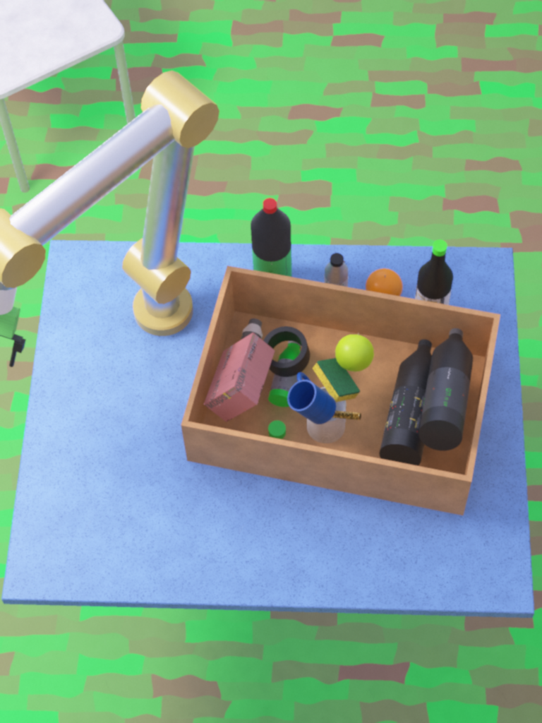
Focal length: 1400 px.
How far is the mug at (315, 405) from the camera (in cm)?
296.8
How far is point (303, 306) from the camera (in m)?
3.115
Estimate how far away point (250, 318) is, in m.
3.188
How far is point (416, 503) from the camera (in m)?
2.939
